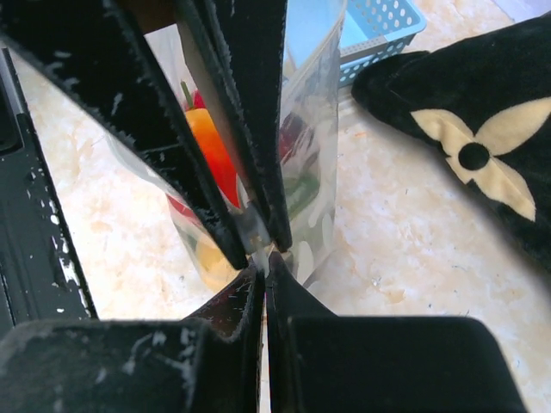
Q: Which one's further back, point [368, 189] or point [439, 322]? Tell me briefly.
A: I'd go with point [368, 189].
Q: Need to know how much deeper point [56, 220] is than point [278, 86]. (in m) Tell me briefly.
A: I'd say 0.279 m.
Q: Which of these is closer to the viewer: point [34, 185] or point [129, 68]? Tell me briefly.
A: Point [129, 68] is nearer.
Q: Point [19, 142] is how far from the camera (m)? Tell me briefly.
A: Point [19, 142] sits about 0.377 m away.
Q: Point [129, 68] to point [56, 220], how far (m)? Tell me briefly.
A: My estimate is 0.362 m.
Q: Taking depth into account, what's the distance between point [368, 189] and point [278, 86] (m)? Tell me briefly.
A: Roughly 0.345 m in a straight line.
